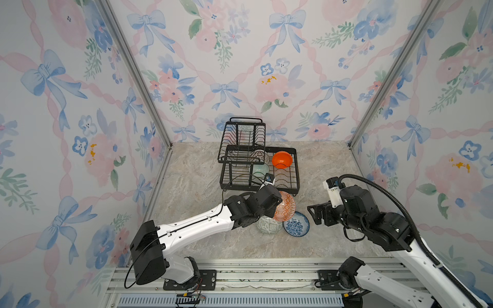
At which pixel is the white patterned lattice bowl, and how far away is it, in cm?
(257, 157), 80.5 cm
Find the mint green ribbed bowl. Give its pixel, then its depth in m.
(259, 171), 1.064 m
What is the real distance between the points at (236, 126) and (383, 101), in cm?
77.1
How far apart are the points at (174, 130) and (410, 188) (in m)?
1.25
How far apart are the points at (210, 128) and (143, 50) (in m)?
0.49
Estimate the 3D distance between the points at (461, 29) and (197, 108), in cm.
109.1
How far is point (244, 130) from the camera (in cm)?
118.8
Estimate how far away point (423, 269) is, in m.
0.41
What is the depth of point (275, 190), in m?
0.58
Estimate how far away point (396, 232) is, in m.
0.43
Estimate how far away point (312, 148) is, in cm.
121.6
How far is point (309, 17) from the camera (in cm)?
76.4
